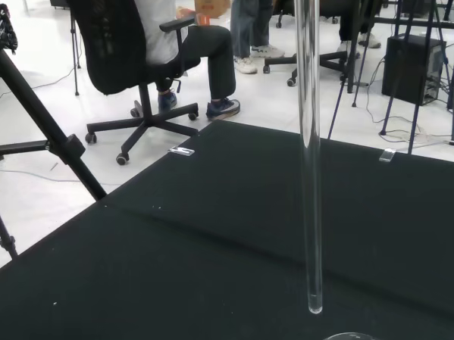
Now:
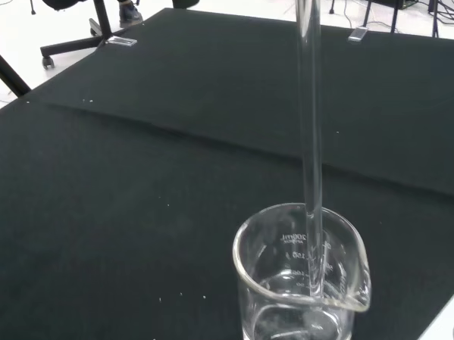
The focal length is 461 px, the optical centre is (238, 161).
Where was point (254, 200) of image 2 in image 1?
[304, 313]
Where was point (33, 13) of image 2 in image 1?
[77, 94]
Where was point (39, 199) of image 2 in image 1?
[122, 300]
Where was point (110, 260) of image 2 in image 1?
out of view
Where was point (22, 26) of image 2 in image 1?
[67, 106]
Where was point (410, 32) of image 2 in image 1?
[430, 129]
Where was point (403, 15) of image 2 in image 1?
[423, 111]
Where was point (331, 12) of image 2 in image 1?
[354, 105]
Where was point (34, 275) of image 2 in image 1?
out of view
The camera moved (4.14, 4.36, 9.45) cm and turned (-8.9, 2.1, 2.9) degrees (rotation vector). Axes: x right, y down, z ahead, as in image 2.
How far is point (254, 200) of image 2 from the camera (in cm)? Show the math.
Match in image 1: (304, 313)
Lens distortion: small
With the camera's turn undone = (304, 313) rotated by (8.9, -2.1, -2.9) degrees = (290, 233)
Parallax in x = 290 - 254 = 36 px
Pixels from centre = 290 - 238 = 52 px
Depth = (focal length * move right - pixels from centre * move ahead) / parallax = (461 * 4.14 - 52 * 9.45) / 36 = (1908.54 - 491.4) / 36 = 1417.14 / 36 = 39.4 cm
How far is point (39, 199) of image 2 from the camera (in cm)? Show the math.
Match in image 1: (122, 300)
Lens distortion: small
With the camera's turn undone = (122, 300) rotated by (8.9, -2.1, -2.9) degrees = (113, 232)
Parallax in x = 113 - 39 = 74 px
Pixels from centre = 113 - 238 = -125 px
Depth = (focal length * move right - pixels from centre * move ahead) / parallax = (461 * 4.14 - (-125) * 9.45) / 74 = (1908.54 - (-1181.25)) / 74 = 3089.79 / 74 = 41.8 cm
